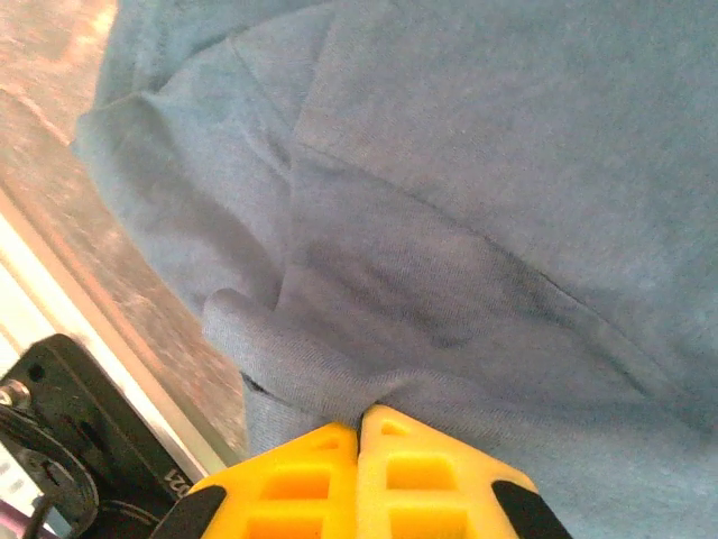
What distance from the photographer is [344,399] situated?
0.09 metres

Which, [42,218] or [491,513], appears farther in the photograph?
[42,218]

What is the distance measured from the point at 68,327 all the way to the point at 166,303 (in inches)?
2.23

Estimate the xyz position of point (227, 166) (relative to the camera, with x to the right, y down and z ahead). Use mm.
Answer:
(-38, -31, 132)

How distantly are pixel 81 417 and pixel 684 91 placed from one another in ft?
0.76

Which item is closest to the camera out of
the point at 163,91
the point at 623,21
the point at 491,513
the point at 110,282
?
the point at 491,513

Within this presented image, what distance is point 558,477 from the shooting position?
10.9 centimetres

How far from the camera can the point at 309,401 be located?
0.10 meters

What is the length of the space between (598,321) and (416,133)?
0.222ft

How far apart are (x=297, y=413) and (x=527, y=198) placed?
0.08m

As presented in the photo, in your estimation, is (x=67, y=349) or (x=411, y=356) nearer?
(x=411, y=356)

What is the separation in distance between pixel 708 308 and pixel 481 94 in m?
0.07

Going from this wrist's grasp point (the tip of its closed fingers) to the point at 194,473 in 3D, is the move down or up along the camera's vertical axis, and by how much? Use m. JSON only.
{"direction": "down", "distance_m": 0.050}

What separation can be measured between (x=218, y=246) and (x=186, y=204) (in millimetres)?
17

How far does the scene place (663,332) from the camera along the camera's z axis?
0.359 feet

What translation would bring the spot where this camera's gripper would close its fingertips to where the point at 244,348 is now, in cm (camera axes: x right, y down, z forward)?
(-2.7, -1.6, 1.1)

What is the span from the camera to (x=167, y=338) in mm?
164

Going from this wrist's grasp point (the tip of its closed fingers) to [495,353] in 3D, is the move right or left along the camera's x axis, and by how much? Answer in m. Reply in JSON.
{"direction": "right", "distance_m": 0.037}

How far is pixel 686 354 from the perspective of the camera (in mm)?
109

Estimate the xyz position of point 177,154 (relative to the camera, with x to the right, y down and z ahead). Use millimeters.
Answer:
(-54, -36, 135)

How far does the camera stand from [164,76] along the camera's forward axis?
13.2 cm

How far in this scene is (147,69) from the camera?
13.2cm

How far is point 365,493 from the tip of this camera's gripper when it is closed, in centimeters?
3.2

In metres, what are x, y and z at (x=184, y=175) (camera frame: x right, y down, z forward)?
(-0.052, -0.029, 0.135)

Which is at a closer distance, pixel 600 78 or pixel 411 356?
pixel 600 78

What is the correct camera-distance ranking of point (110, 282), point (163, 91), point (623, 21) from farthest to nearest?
point (110, 282) > point (163, 91) > point (623, 21)

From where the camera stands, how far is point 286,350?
101 millimetres
